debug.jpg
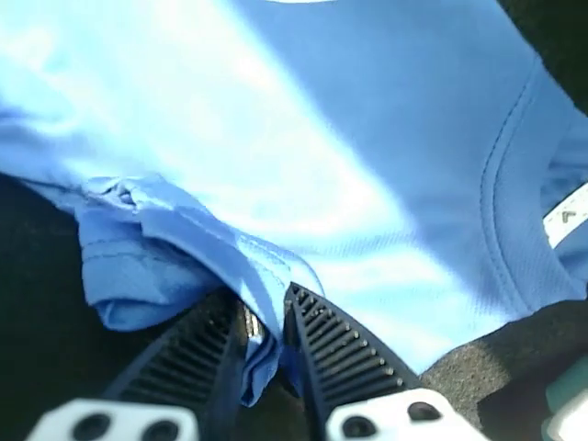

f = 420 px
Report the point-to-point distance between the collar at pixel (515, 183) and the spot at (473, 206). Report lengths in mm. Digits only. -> 17
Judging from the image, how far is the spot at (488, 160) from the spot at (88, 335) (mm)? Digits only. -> 177
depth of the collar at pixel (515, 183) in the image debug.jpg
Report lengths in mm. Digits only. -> 156
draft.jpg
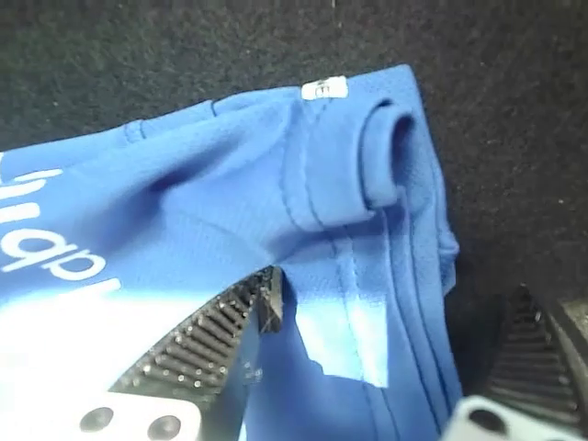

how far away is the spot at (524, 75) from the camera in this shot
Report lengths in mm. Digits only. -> 114
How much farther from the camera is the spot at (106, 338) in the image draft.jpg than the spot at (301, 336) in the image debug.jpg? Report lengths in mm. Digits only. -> 28
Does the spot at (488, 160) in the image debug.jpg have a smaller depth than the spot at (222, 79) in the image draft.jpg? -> No
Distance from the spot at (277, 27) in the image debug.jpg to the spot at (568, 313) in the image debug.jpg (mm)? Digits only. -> 181
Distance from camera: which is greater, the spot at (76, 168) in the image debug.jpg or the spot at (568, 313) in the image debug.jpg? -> spot at (568, 313) in the image debug.jpg
